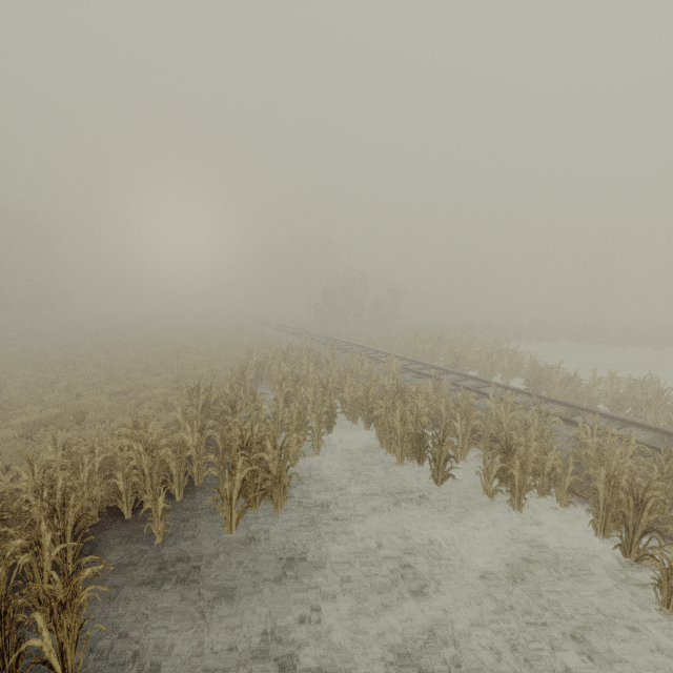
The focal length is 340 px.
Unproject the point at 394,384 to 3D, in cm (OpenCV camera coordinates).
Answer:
(241, 198, 1392)

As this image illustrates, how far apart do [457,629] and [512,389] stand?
1051 cm

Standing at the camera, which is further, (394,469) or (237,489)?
(394,469)

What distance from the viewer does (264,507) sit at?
770 centimetres

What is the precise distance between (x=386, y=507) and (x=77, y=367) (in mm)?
20390

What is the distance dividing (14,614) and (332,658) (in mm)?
3952

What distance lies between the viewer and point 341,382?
13.7 metres

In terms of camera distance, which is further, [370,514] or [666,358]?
[666,358]

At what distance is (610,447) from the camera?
24.6 ft

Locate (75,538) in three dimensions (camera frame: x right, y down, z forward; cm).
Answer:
(-514, 398, 662)

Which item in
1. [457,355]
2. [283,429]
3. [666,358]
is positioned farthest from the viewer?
[666,358]

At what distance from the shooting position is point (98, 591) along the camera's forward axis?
5516 mm

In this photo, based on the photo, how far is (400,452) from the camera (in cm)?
955

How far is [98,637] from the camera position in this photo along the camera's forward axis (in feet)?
15.8

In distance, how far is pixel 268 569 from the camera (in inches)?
237

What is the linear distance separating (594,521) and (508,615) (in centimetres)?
287

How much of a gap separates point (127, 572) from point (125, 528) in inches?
50.2

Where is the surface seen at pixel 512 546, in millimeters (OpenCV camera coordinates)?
(3519, 4191, 6723)

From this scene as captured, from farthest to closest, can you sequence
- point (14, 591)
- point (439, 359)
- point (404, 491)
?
point (439, 359)
point (404, 491)
point (14, 591)

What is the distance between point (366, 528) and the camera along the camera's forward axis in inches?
280

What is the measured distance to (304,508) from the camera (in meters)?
7.70

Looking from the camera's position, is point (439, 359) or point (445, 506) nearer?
point (445, 506)
